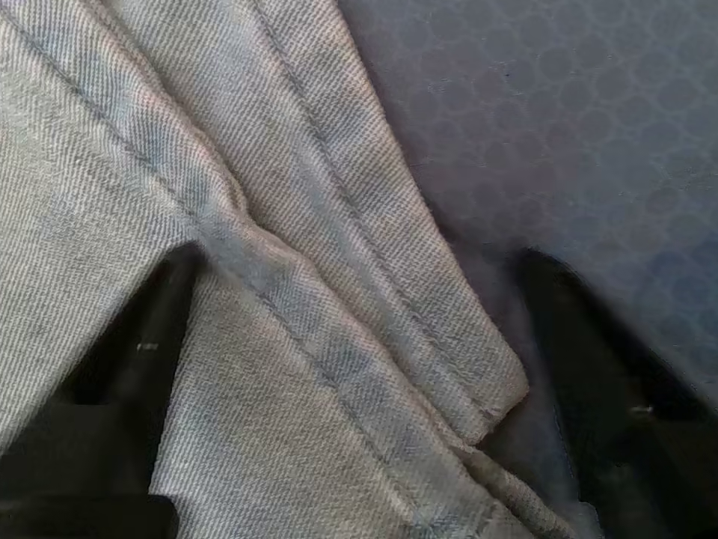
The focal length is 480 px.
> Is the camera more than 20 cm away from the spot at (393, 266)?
No
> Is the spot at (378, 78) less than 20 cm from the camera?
Yes
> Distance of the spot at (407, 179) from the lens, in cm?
11.9 cm
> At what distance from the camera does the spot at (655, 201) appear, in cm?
10.7 cm
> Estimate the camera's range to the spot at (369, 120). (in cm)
11.7 cm
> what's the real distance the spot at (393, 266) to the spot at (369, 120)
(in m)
0.036 m
